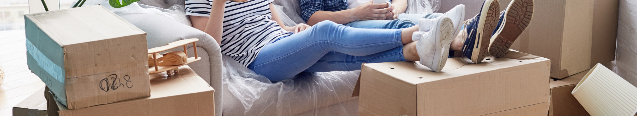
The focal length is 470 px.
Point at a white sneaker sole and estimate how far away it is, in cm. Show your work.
Position in the image: (443, 42)
Endpoints: (438, 71), (447, 17)
Span in the image = sqrt((447 - 438)^2 + (71 - 17)^2) = 55 px
Actual span: about 22.0 cm
Depth = focal length * actual span / span in the image = 470 * 22.0 / 55 = 188.0 cm
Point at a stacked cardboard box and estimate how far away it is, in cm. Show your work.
Position in the image: (88, 56)
Endpoints: (25, 30), (148, 78)
Span in the image = sqrt((148 - 25)^2 + (78 - 30)^2) = 132 px
Actual span: about 42.8 cm
Depth = focal length * actual span / span in the image = 470 * 42.8 / 132 = 152.4 cm
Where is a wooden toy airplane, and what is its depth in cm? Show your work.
Position in the image: (171, 57)
Endpoints: (149, 66), (196, 46)
Span in the image = sqrt((196 - 149)^2 + (66 - 46)^2) = 51 px
Actual span: about 19.9 cm
Depth = focal length * actual span / span in the image = 470 * 19.9 / 51 = 183.4 cm
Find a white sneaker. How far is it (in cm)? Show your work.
Position in the image: (436, 44)
Endpoints: (428, 67), (445, 16)
Span in the image = sqrt((445 - 428)^2 + (67 - 16)^2) = 54 px
Actual span: about 21.5 cm
Depth = focal length * actual span / span in the image = 470 * 21.5 / 54 = 187.1 cm
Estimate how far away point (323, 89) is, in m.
2.70
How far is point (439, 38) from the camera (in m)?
1.88
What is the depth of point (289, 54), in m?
2.44
